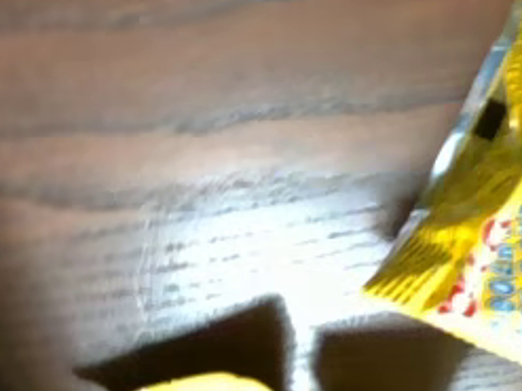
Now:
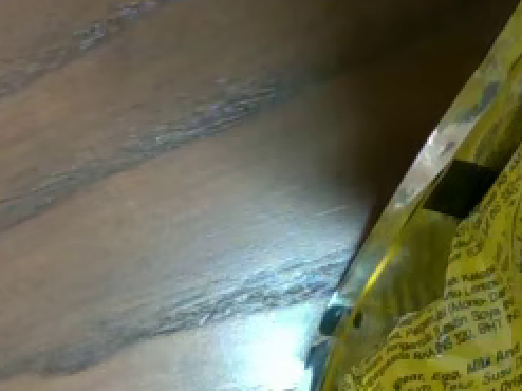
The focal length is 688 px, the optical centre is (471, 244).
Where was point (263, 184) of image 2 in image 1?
[364, 29]
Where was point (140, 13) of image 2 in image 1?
out of view
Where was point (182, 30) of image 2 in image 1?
out of view
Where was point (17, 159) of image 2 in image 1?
out of view
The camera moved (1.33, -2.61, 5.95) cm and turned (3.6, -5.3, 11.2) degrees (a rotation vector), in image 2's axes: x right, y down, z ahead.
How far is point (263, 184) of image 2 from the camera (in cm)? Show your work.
Same point in image 1: (364, 29)
Lens distortion: small
Without the rotation = (364, 29) rotated by (-3.6, 5.3, -11.2) degrees = (395, 96)
Disparity in x = 395 - 263 = 132 px
Pixels from centre = 395 - 471 = -76 px
Depth = (focal length * move right - pixels from centre * move ahead) / disparity = (688 * 1.33 - (-76) * 5.95) / 132 = (915.04 - (-452.2)) / 132 = 1367.24 / 132 = 10.4 cm
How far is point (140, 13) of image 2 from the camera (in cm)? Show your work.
Same point in image 1: out of view, so can't triangulate
Depth by eye ~ 9.3 cm
